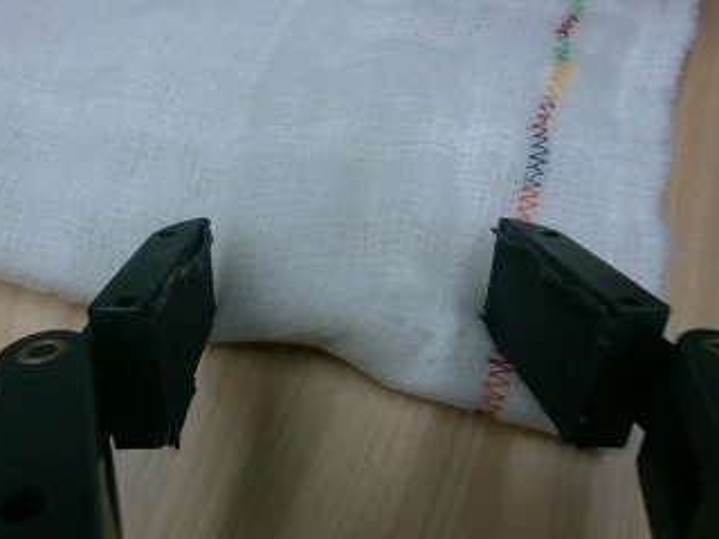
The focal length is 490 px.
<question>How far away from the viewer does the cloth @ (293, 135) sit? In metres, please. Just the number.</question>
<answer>0.107</answer>
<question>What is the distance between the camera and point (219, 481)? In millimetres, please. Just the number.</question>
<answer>95</answer>
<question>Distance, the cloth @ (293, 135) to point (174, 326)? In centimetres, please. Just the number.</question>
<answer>5.4</answer>
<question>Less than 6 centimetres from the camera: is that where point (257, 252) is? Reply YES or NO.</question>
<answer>NO.</answer>
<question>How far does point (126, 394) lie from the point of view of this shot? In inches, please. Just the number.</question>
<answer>2.6</answer>
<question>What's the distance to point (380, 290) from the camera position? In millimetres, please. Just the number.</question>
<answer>94</answer>
